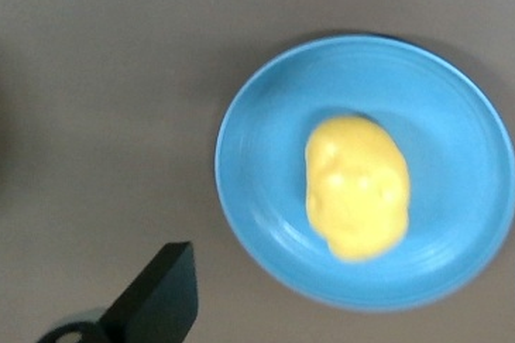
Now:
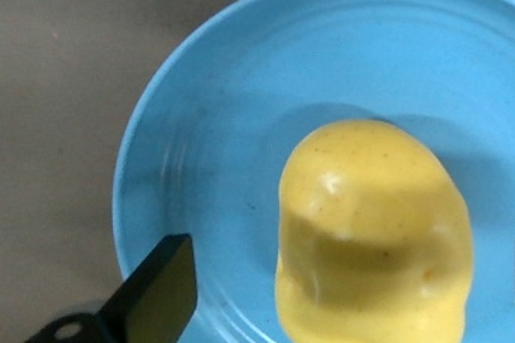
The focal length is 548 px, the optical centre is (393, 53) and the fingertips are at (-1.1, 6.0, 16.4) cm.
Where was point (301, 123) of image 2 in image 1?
[316, 117]
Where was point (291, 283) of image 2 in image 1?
[314, 201]
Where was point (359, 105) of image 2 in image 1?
[347, 105]
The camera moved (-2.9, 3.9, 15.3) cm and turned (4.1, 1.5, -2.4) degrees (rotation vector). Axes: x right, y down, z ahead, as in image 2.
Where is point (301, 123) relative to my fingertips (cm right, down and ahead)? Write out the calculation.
Match in image 1: (316, 117)
Lens distortion: small
Corrected for the turn = (316, 117) rotated by (-4.1, -1.5, 2.4) degrees = (297, 154)
Shift in y = 154 - 123 = 31 px
Pixels from centre = 154 - 53 = 101 px
Depth = (focal length × move down - pixels from centre × move ahead) / shift = (548 × 3.9 - 101 × 15.3) / 31 = (2137.2 - 1545.3) / 31 = 591.9 / 31 = 19.1 cm
Right of the camera = (x - centre x) × depth / focal length = (301 - 393) × 19.1 / 548 = -3.2 cm
Down from the camera = (y - centre y) × depth / focal length = (123 - 53) × 19.1 / 548 = 2.4 cm
Offset = (right, down, depth) - fingertips = (-3.2, 2.4, 19.1) - (-1.1, 6.0, 16.4) = (-2.1, -3.6, 2.7) cm
Is that point where the fingertips would close? no
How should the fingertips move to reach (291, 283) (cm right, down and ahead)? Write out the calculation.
Match in image 1: (314, 201)
Lens distortion: small
Corrected for the turn = (314, 201) rotated by (-4.1, -1.5, 2.4) degrees = (290, 241)
Shift in y = 241 - 283 = -42 px
Pixels from centre = 241 - 53 = 188 px
Depth = (focal length × move down - pixels from centre × move ahead) / shift = (548 × 3.9 - 188 × 15.3) / (-42) = (2137.2 - 2876.4) / (-42) = -739.2 / (-42) = 17.6 cm
Right of the camera = (x - centre x) × depth / focal length = (291 - 393) × 17.6 / 548 = -3.3 cm
Down from the camera = (y - centre y) × depth / focal length = (283 - 53) × 17.6 / 548 = 7.4 cm
Offset = (right, down, depth) - fingertips = (-3.3, 7.4, 17.6) - (-1.1, 6.0, 16.4) = (-2.2, 1.4, 1.2) cm
Is that point where the fingertips would close? maybe
